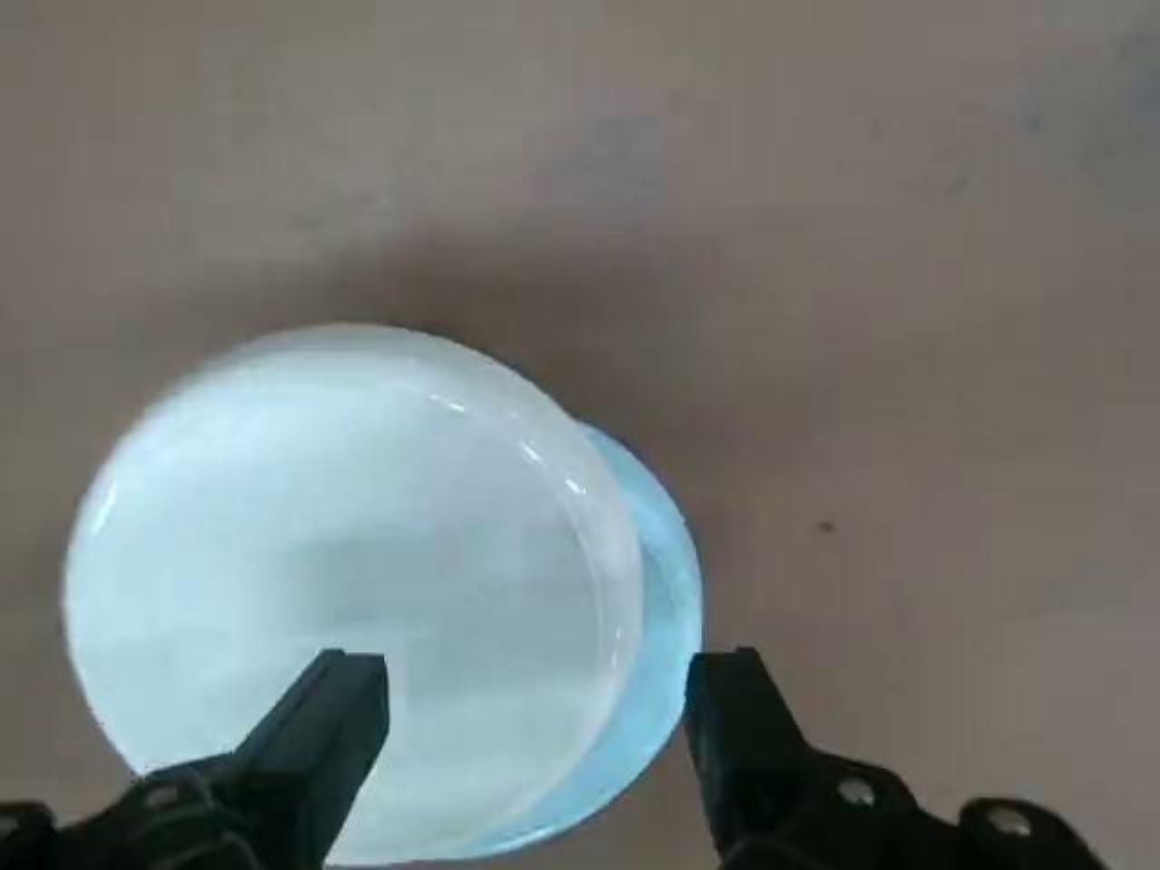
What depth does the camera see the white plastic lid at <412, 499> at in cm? It's 18.8cm away.
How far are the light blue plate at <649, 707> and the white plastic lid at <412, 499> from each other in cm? Roughly 12.5cm in a straight line.
